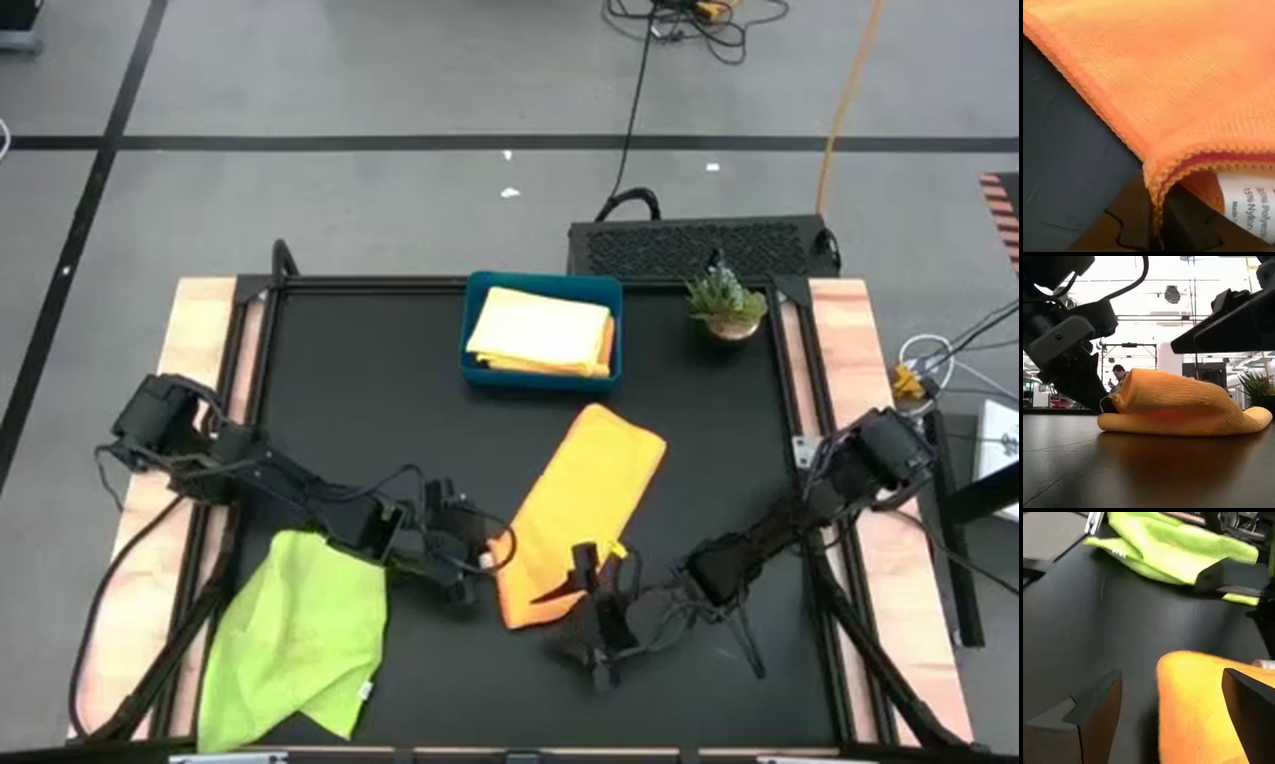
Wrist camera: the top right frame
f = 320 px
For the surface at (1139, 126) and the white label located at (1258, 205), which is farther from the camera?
The surface at (1139, 126)

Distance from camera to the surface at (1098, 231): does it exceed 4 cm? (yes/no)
Yes

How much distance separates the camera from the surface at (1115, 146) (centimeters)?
13.4 cm

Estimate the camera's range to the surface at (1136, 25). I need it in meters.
0.152 m

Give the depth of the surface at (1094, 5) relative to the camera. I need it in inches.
6.1 in

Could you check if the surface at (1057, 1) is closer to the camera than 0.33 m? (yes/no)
Yes

